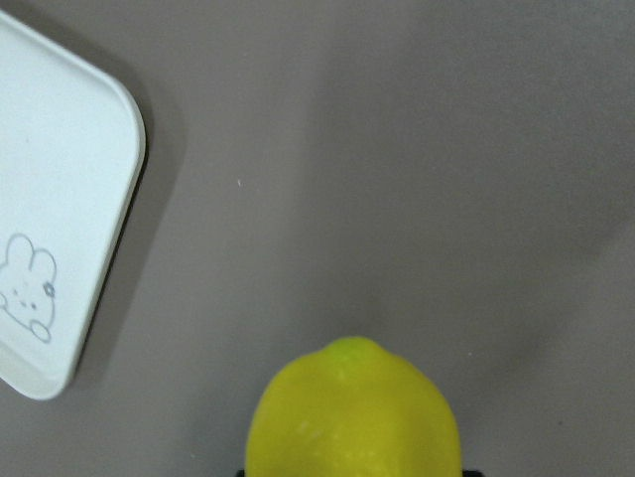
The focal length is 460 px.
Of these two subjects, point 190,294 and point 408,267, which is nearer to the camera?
point 408,267

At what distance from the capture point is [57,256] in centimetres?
28.9

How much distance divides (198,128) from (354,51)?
9.0cm

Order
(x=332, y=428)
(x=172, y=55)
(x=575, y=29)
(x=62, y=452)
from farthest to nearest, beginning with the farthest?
(x=62, y=452), (x=172, y=55), (x=575, y=29), (x=332, y=428)

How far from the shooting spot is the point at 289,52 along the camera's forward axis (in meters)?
0.215

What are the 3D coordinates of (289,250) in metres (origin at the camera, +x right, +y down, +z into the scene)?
(-0.015, 0.007, 0.237)

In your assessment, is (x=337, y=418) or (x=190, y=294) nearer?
(x=337, y=418)

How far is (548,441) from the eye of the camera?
0.702ft

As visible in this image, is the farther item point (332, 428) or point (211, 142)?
point (211, 142)

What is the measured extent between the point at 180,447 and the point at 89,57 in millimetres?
239

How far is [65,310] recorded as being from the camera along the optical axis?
296 mm

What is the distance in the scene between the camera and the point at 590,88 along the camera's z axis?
179 millimetres

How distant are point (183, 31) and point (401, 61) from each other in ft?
0.368

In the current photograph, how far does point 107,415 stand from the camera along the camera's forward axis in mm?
307

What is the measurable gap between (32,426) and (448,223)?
0.332 metres

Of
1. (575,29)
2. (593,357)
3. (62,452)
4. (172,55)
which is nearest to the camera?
(575,29)

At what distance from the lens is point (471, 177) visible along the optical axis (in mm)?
201

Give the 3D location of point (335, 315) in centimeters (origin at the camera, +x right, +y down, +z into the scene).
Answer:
(0.9, 4.0, 23.7)

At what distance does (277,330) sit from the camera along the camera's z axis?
25.0 cm

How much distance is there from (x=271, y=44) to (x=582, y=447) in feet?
0.776

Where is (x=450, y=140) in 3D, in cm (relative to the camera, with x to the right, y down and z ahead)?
(5.8, -4.2, 20.0)

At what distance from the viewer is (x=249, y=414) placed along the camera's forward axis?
268mm

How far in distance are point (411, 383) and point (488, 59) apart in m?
0.135
